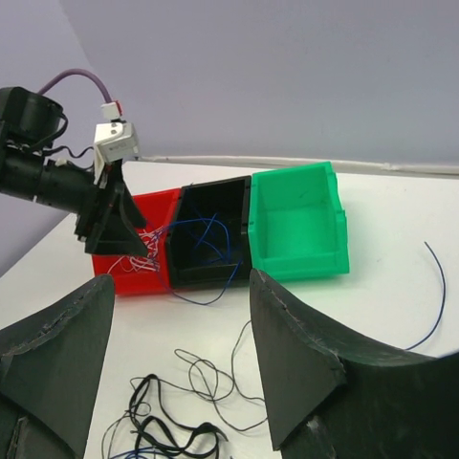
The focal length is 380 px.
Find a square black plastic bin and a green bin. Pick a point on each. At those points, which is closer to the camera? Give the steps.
Square black plastic bin: pixel (197, 267), depth: about 52.8 cm
Green bin: pixel (297, 229), depth: about 58.3 cm
Comparison: 52.8 < 58.3
Answer: square black plastic bin
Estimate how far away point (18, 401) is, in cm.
6.9
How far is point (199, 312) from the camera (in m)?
0.524
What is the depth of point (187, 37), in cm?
70.8
